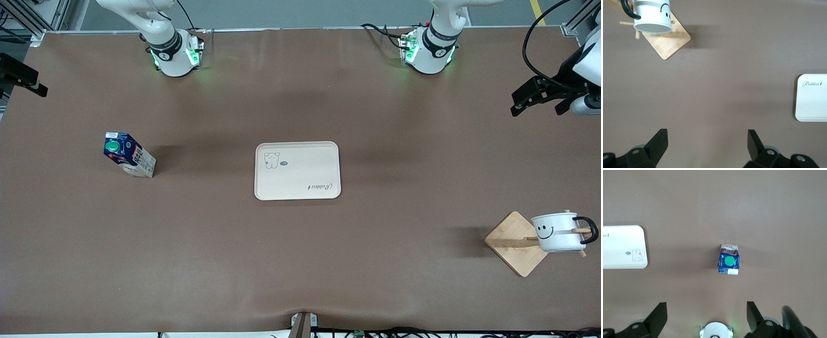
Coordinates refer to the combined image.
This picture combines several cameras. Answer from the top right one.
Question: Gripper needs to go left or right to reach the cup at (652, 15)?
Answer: left

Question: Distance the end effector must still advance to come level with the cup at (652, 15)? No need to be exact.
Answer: 17 cm

